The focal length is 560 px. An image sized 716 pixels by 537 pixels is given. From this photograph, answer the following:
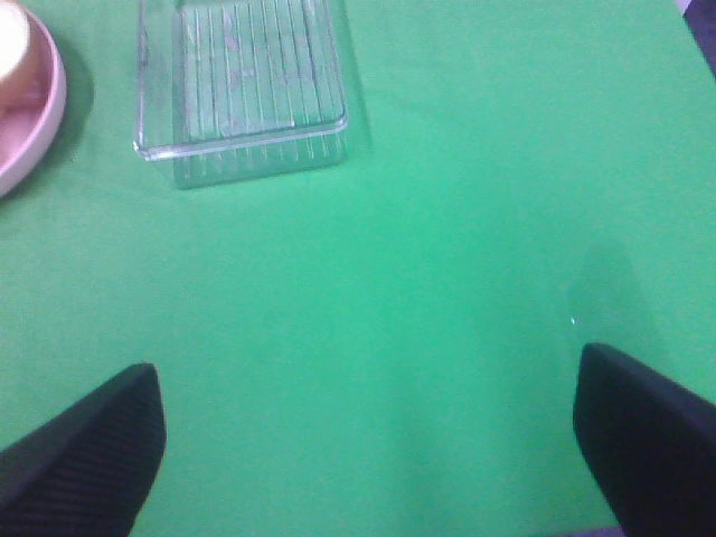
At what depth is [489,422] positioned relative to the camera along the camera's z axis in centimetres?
30.5

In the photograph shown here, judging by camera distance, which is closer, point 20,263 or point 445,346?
point 445,346

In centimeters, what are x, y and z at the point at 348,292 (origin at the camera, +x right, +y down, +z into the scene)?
(-0.6, 2.7, 34.3)

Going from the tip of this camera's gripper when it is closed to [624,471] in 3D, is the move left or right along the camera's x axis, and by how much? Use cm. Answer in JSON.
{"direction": "right", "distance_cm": 4.8}

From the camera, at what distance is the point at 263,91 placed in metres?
0.418

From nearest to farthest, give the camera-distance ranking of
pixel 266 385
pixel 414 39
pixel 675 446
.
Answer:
pixel 675 446, pixel 266 385, pixel 414 39

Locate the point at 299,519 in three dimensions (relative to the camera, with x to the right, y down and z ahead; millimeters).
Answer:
(-30, 139, 290)

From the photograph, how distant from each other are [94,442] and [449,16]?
0.424 metres

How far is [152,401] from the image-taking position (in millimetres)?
116

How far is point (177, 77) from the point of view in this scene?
427 mm

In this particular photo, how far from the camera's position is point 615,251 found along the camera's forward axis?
0.345m

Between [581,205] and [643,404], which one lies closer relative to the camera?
[643,404]

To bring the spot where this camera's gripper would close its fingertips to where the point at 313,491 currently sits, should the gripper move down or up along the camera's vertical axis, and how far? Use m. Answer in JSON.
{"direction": "down", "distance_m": 0.096}

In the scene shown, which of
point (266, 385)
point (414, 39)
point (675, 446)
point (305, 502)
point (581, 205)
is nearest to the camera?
point (675, 446)

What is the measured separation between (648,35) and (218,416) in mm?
402

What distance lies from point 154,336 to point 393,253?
0.153 metres

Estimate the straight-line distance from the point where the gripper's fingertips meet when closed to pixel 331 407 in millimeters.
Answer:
202

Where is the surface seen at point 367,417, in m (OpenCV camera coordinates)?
(0.005, 0.093, 0.310)

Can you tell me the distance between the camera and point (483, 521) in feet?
0.933

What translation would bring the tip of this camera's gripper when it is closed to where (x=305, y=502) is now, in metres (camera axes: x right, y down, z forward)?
(-0.027, 0.101, 0.173)

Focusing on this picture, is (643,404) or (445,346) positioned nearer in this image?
(643,404)

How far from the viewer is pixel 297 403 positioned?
0.315 m

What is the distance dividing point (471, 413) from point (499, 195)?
0.142 metres

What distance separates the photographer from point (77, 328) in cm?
34.2

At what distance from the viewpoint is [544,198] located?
1.196ft

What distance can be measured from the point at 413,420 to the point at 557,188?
17.7 cm

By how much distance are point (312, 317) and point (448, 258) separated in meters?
0.091
